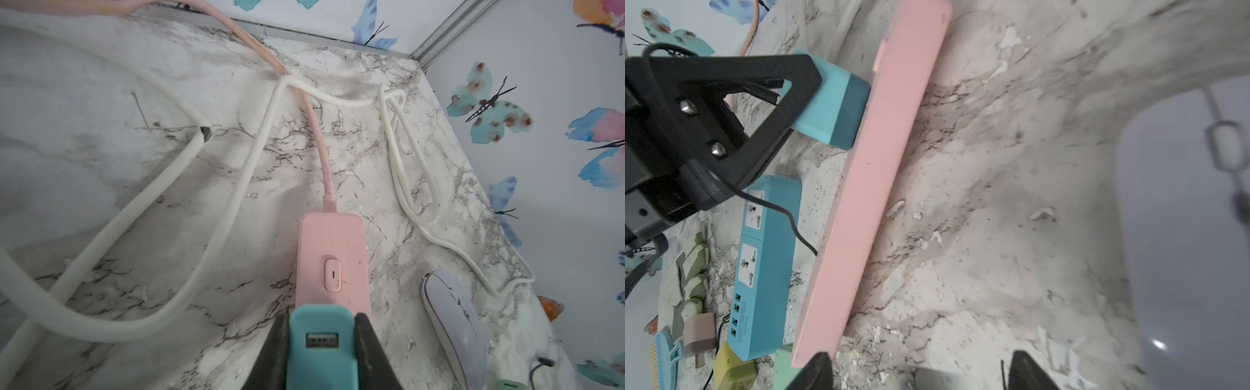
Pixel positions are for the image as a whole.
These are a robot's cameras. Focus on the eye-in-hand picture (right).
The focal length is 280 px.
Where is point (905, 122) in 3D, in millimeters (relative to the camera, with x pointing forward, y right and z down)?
(159, -19, -37)

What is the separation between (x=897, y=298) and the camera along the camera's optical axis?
0.178 meters

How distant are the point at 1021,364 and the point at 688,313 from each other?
480 mm

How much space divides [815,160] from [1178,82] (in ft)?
0.804

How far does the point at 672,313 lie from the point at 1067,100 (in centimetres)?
64.7

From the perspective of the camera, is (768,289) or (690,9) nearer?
(768,289)

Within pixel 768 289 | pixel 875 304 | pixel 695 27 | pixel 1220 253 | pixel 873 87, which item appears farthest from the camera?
pixel 695 27

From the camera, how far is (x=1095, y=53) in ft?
0.450

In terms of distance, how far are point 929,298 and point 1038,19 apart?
15.4 cm

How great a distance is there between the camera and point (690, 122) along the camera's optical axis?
0.117 metres

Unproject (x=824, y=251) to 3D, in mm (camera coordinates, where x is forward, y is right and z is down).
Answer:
(156, -67, 31)

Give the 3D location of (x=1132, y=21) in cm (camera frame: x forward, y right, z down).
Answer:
(13.1, 8.2, -6.8)

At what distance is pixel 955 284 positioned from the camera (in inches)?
6.21

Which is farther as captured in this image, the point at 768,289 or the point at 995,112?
the point at 768,289

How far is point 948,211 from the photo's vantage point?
0.166 meters

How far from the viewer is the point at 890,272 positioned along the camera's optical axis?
0.603ft

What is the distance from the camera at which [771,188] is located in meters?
0.236

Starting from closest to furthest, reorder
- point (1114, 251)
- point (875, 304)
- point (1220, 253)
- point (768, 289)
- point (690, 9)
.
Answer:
point (1220, 253) < point (1114, 251) < point (875, 304) < point (768, 289) < point (690, 9)

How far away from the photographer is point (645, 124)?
0.110 metres

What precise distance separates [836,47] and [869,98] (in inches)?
5.15

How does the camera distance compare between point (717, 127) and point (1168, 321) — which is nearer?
point (1168, 321)

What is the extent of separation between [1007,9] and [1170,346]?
16.2 centimetres

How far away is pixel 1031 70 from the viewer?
0.152 metres
